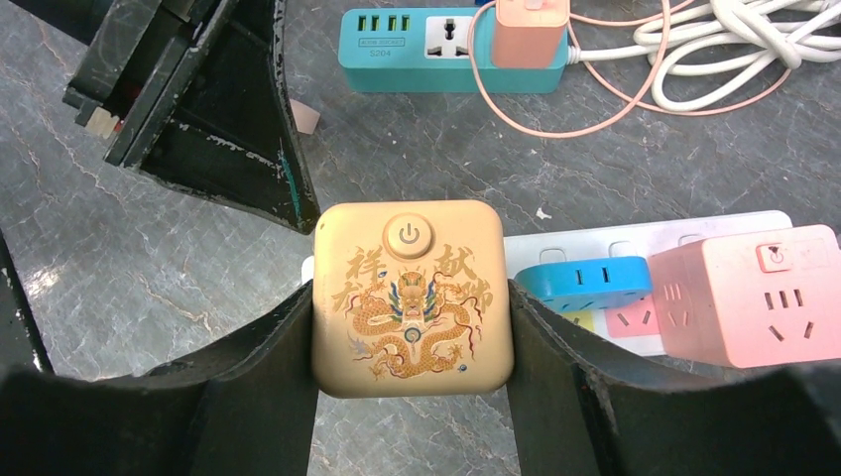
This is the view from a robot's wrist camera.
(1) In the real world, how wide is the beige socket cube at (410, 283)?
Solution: approx. 54 millimeters
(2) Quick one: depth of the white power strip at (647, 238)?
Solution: approx. 257 millimeters
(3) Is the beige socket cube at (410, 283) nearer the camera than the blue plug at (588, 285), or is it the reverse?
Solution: the beige socket cube
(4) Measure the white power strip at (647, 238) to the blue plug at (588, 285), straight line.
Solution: approx. 86 millimeters
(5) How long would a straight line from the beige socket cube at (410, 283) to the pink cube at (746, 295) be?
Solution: approx. 167 millimeters
